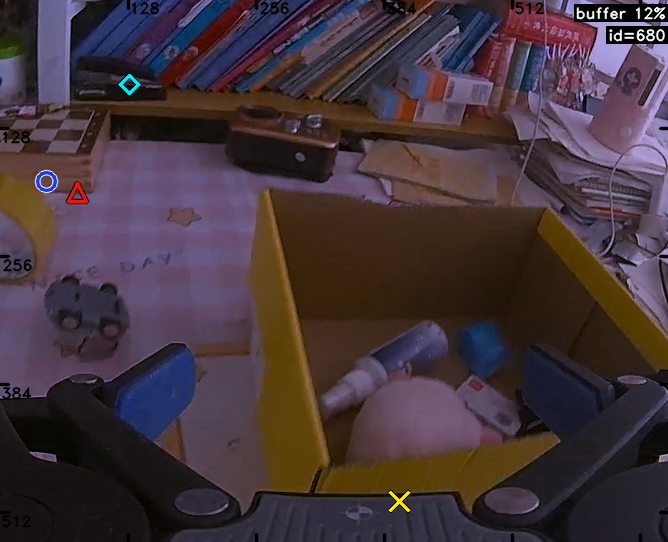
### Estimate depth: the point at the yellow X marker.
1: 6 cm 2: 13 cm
1: 6 cm

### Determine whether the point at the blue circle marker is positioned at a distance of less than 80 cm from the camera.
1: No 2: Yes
2: Yes

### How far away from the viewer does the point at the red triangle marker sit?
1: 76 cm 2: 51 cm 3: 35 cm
2: 51 cm

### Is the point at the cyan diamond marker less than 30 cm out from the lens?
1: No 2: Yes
1: No

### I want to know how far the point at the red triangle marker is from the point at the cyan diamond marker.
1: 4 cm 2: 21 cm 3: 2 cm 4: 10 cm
2: 21 cm

